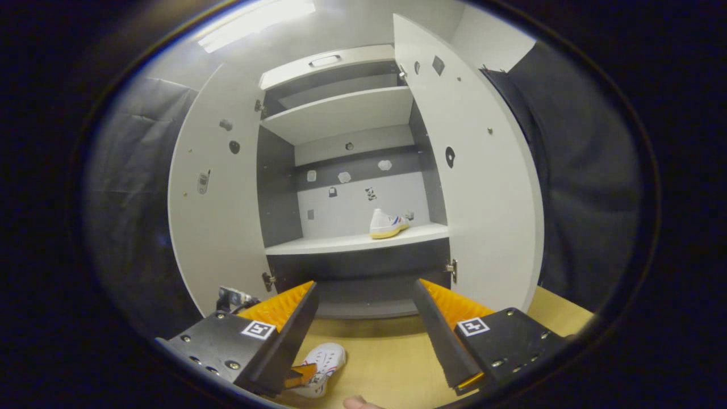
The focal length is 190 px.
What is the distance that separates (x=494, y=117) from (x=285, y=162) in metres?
0.684

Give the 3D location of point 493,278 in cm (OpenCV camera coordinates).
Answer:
(16.9, 10.4, 17.8)

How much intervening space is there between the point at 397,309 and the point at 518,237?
36.1cm

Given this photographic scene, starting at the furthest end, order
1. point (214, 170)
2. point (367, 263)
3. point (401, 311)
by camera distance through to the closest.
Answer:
point (367, 263), point (401, 311), point (214, 170)

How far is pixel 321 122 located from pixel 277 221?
421 mm

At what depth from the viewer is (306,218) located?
0.717 m

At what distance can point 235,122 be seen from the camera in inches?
13.42

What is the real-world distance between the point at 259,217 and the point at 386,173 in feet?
1.555

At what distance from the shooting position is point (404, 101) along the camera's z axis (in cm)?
48.9

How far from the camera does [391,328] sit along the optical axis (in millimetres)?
410

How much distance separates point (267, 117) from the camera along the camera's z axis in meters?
0.488

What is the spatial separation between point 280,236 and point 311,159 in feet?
1.246

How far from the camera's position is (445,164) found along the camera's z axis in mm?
324

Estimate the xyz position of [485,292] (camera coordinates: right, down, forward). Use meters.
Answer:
(0.175, 0.137, 0.196)

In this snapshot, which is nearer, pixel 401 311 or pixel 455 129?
pixel 455 129

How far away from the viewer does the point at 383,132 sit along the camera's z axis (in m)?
0.679

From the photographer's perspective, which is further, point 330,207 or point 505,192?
point 330,207

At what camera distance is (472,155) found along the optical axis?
210mm

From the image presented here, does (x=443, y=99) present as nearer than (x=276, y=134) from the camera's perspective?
Yes

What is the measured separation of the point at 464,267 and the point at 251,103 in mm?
736

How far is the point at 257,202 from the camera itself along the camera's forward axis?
44.1 cm

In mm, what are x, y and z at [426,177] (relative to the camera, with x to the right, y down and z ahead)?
(210, -121, 591)

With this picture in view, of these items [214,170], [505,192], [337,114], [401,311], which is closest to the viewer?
[505,192]
